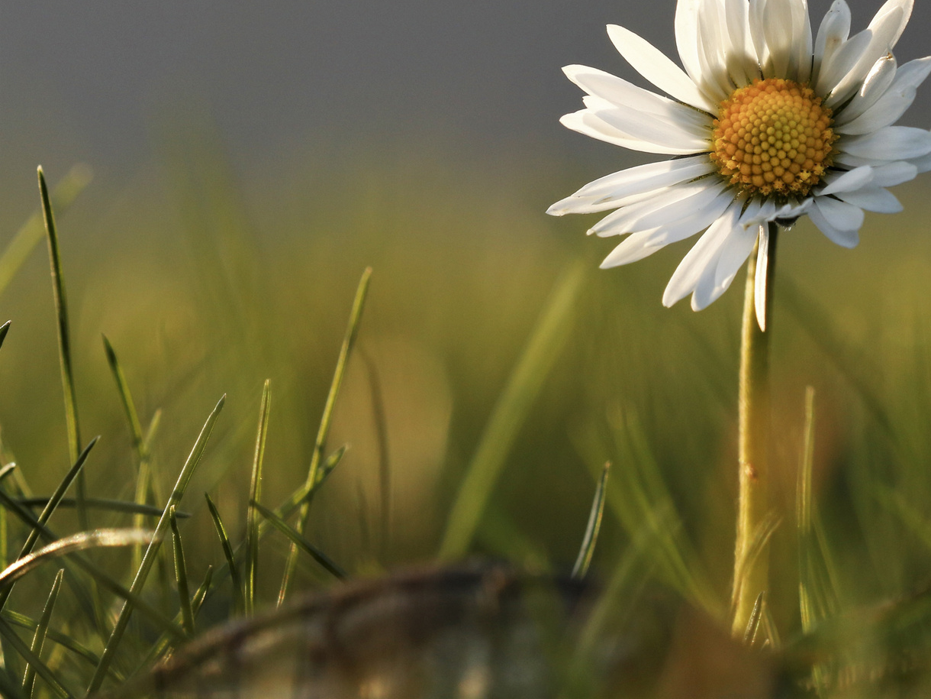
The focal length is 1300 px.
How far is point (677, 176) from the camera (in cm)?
8.0
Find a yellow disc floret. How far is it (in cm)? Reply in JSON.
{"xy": [774, 138], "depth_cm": 7.8}
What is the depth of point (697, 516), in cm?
10.2
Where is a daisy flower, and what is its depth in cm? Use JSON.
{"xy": [751, 128], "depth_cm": 7.8}
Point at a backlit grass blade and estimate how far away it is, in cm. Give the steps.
Position in the image: (65, 340)
Edges: (41, 166), (85, 526)
Size in pixels = √((85 - 41)² + (526 - 166)²) = 363 px
Actual size ≈ 2.1 cm
Distance = focal length × actual size / size in pixels = 1300 × 2.1 / 363 = 7.5 cm
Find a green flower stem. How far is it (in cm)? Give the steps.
Position in the image: (752, 447)
Edges: (739, 637), (773, 223)
Size in pixels = √((773 - 739)² + (637 - 223)²) = 415 px
Actual size ≈ 2.4 cm
Distance = focal length × actual size / size in pixels = 1300 × 2.4 / 415 = 7.5 cm
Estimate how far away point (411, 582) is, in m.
0.058
